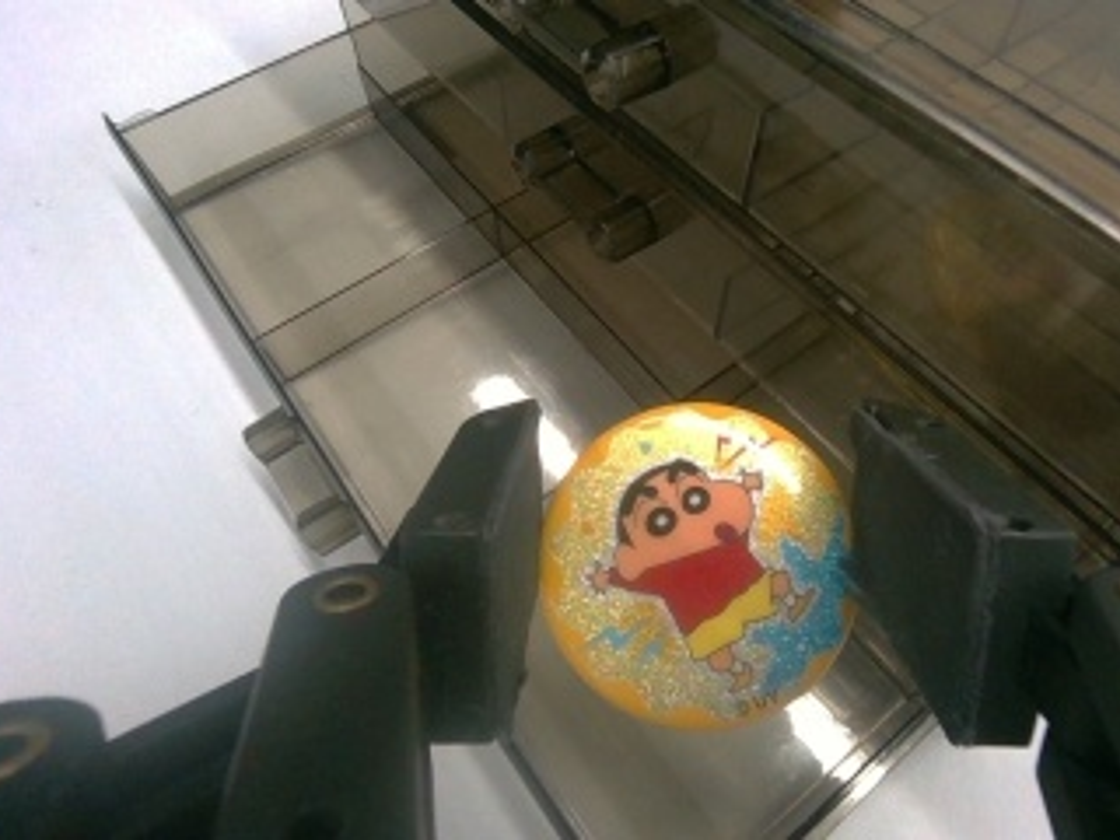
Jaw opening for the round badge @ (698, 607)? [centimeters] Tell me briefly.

The round badge @ (698, 607) is roughly 3.4 centimeters across.

